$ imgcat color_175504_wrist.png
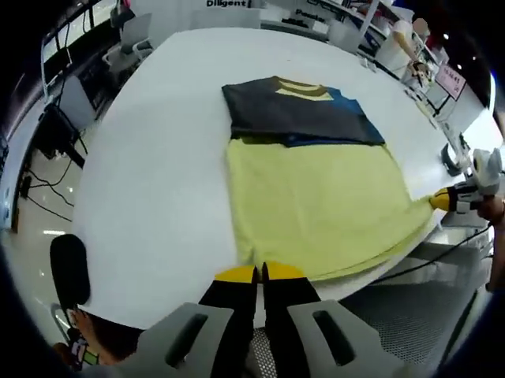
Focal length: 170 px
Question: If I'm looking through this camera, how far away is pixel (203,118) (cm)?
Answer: The camera sees pixel (203,118) at a depth of 24.3 centimetres.

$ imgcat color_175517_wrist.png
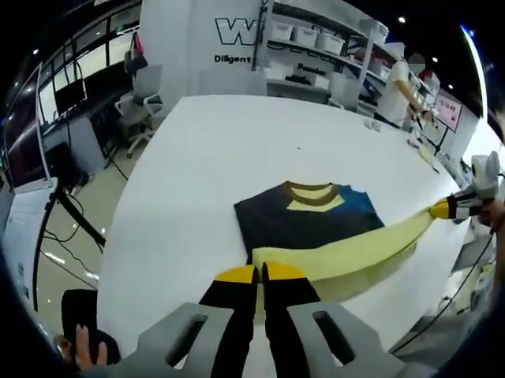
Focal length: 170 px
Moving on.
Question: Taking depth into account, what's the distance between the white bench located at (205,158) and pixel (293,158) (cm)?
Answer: From the white bench located at (205,158) to pixel (293,158) it is 24.2 centimetres.

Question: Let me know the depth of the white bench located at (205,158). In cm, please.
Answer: Measured from the camera, the white bench located at (205,158) is 41.9 centimetres away.

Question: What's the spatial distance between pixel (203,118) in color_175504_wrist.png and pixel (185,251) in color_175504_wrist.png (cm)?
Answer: The actual distance between pixel (203,118) in color_175504_wrist.png and pixel (185,251) in color_175504_wrist.png is close to 19.9 centimetres.

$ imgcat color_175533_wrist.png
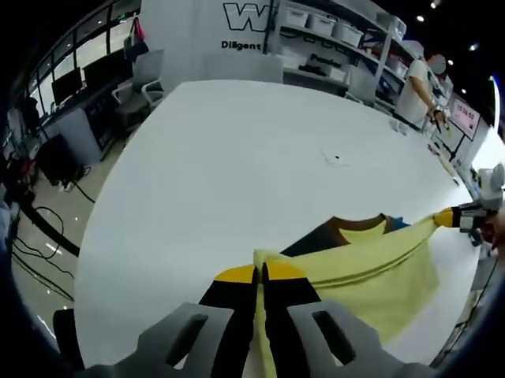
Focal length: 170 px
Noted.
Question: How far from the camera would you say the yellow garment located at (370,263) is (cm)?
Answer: The yellow garment located at (370,263) is at a depth of 15.3 centimetres.

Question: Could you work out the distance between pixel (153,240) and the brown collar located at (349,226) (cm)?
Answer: A straight line from pixel (153,240) to the brown collar located at (349,226) would be 27.6 centimetres long.

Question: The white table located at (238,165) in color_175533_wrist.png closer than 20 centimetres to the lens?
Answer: no

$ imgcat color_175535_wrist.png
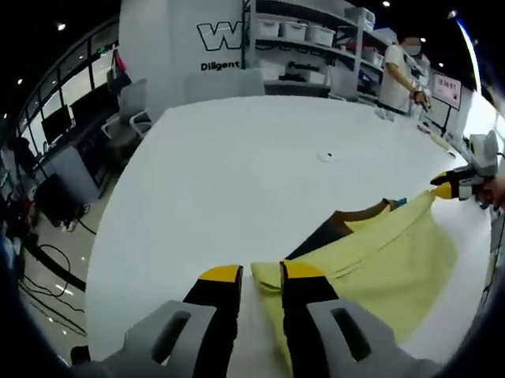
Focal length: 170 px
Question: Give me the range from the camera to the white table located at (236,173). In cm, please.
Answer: Relative to the camera, the white table located at (236,173) sits at a depth of 29.4 centimetres.

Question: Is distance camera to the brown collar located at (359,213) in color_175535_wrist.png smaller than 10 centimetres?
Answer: no

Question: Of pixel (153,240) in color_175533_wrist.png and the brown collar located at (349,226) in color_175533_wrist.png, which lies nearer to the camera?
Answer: When pixel (153,240) in color_175533_wrist.png and the brown collar located at (349,226) in color_175533_wrist.png are compared by distance to the camera, the closer is pixel (153,240) in color_175533_wrist.png.

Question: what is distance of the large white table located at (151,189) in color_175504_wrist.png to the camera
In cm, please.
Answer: From where the picture was taken, the large white table located at (151,189) in color_175504_wrist.png is about 18.3 centimetres away.

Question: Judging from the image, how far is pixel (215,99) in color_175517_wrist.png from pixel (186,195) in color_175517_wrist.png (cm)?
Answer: The distance separating pixel (215,99) in color_175517_wrist.png and pixel (186,195) in color_175517_wrist.png is roughly 67.6 centimetres.

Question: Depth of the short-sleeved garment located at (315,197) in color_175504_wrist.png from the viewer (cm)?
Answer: The short-sleeved garment located at (315,197) in color_175504_wrist.png lies at roughly 20.7 centimetres from the camera.

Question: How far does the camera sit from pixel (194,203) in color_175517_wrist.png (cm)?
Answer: The distance from the camera to pixel (194,203) in color_175517_wrist.png is 31.6 centimetres.

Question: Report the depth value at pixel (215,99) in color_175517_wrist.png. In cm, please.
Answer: Pixel (215,99) in color_175517_wrist.png sits 78.3 centimetres from the camera.

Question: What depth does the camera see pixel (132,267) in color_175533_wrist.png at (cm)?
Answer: Pixel (132,267) in color_175533_wrist.png appears at a camera distance of 14.8 centimetres.

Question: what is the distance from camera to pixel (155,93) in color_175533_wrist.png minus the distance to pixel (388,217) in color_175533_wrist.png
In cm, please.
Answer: Compared with pixel (388,217) in color_175533_wrist.png, pixel (155,93) in color_175533_wrist.png is farther from the lens by 106.3 centimetres.

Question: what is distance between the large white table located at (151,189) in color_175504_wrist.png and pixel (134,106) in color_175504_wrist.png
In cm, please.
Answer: The segment joining the large white table located at (151,189) in color_175504_wrist.png and pixel (134,106) in color_175504_wrist.png has a length of 21.5 centimetres.

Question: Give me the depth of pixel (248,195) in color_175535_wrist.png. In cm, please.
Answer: The camera is separated from pixel (248,195) in color_175535_wrist.png by 25.5 centimetres.

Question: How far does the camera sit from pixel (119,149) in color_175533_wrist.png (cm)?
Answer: The camera sees pixel (119,149) in color_175533_wrist.png at a depth of 141.3 centimetres.

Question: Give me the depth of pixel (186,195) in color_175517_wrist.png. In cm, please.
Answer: From where the picture was taken, pixel (186,195) in color_175517_wrist.png is about 32.6 centimetres away.

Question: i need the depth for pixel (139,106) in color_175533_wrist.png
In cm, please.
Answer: Pixel (139,106) in color_175533_wrist.png is at a depth of 112.2 centimetres.

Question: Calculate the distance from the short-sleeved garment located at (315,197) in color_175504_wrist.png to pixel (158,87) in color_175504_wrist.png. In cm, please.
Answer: The direct distance between the short-sleeved garment located at (315,197) in color_175504_wrist.png and pixel (158,87) in color_175504_wrist.png works out to 38.7 centimetres.

